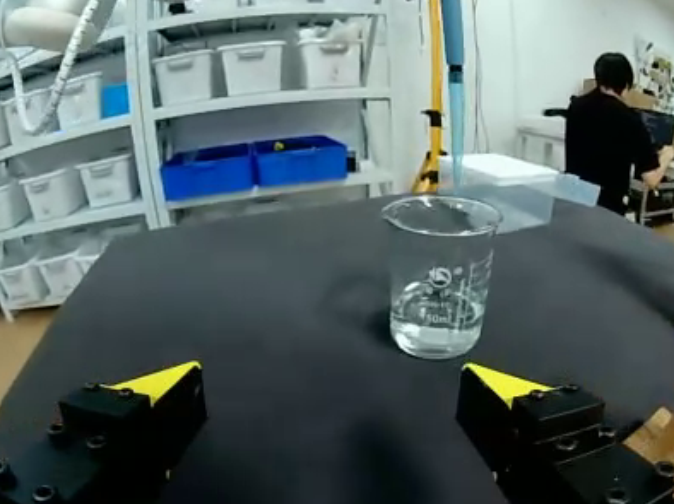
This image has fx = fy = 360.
### dist the surface at [457, 113] to the surface at [277, 187]?
A. 1.44 m
B. 0.16 m
C. 0.33 m
D. 0.69 m
A. 1.44 m

### How far is the surface at [115, 400] from me, looking through this camera?
A. 0.07 m
B. 0.04 m
A. 0.07 m

### Estimate how far from the lens the surface at [206, 183] is.
A. 2.31 m
B. 3.60 m
C. 1.48 m
D. 0.95 m
C. 1.48 m

